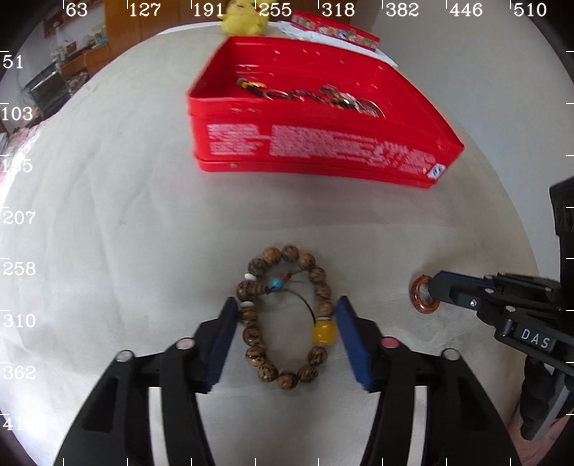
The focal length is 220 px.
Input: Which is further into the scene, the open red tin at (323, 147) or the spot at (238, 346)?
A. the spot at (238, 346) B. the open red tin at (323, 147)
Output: B
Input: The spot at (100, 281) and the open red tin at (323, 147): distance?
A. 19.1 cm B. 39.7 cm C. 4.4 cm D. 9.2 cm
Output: A
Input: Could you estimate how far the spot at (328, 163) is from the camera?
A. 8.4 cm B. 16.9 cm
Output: B
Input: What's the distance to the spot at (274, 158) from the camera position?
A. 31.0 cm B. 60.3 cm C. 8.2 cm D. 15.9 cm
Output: D
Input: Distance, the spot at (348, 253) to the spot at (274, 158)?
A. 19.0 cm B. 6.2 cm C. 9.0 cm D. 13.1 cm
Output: C
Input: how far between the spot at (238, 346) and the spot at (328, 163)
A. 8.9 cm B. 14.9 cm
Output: B
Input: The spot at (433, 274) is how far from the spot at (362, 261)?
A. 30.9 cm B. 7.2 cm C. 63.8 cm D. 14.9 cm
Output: B
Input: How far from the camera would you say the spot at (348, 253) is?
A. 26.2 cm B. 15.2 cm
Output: B
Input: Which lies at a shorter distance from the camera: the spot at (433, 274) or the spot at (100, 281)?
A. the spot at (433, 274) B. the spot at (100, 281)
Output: B
